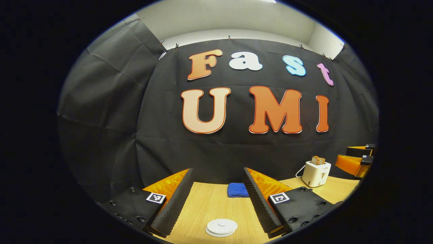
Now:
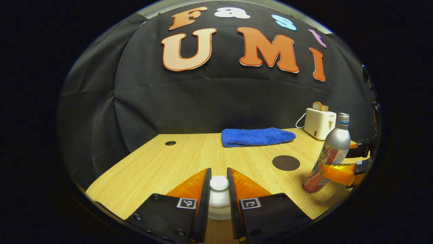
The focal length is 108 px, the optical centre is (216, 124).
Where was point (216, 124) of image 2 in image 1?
[225, 178]
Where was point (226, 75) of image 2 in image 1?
[236, 139]
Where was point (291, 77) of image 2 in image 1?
[293, 137]
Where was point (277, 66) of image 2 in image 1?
[282, 130]
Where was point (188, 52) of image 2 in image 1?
[205, 114]
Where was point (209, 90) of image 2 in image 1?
[221, 152]
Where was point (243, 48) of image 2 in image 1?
[253, 114]
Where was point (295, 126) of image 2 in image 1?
[295, 176]
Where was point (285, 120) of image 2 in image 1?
[286, 172]
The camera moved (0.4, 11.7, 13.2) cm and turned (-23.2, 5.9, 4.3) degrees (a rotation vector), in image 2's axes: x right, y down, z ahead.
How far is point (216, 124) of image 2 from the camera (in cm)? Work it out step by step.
In image 1: (225, 178)
Lens distortion: too large to triangulate
Depth by eye ~ 58.7 cm
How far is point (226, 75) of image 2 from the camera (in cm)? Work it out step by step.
In image 1: (236, 139)
Lens distortion: too large to triangulate
Depth by eye ~ 47.8 cm
